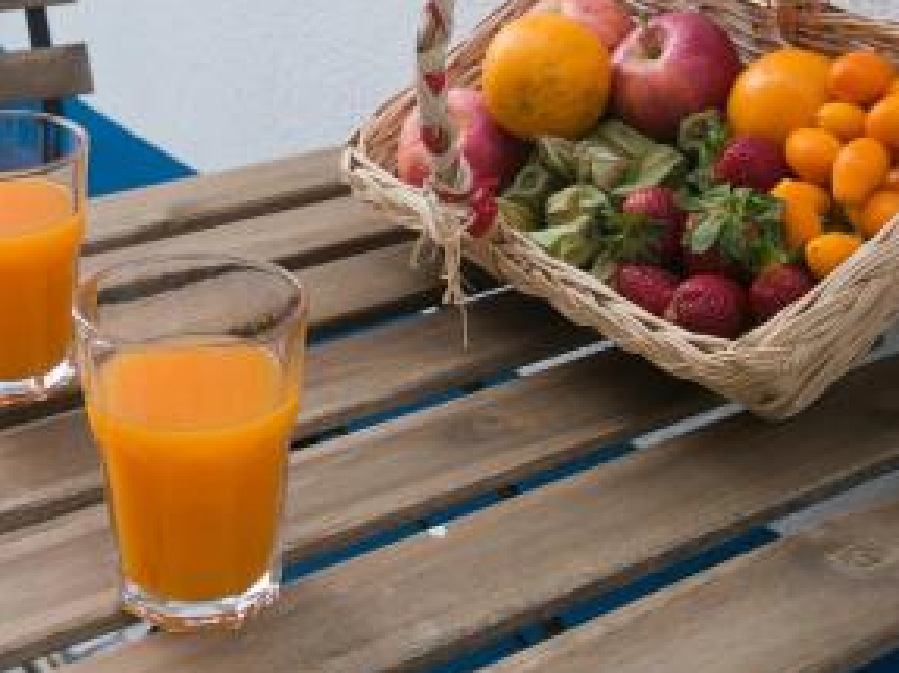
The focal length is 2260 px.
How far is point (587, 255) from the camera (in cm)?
102.6
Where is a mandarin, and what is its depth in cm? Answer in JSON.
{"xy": [546, 76], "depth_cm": 107.5}
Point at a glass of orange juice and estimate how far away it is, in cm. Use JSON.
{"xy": [192, 427], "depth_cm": 88.3}
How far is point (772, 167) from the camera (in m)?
1.02
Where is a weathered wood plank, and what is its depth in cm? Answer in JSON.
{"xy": [324, 511], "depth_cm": 93.9}
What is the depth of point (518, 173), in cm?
109.9
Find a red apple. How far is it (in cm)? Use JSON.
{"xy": [671, 73], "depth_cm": 107.8}
